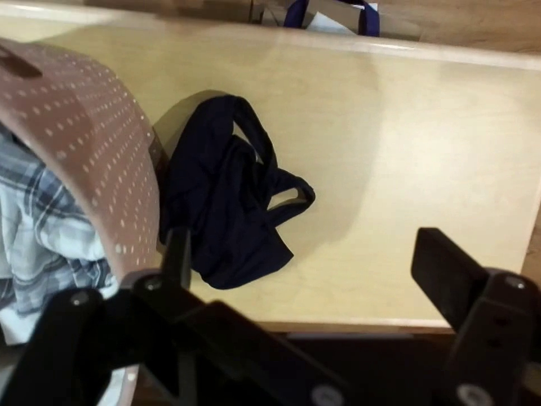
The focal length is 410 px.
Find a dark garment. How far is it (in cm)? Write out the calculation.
Position in the image: (220, 186)
Edges: (180, 139), (277, 269)
Span in pixels = sqrt((277 - 180)^2 + (269 - 139)^2) = 162 px
Actual span ≈ 25.4 cm
Distance = focal length * actual span / span in pixels = 410 * 25.4 / 162 = 64.3 cm
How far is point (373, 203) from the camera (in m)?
0.740
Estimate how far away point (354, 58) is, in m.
0.653
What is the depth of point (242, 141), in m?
0.639
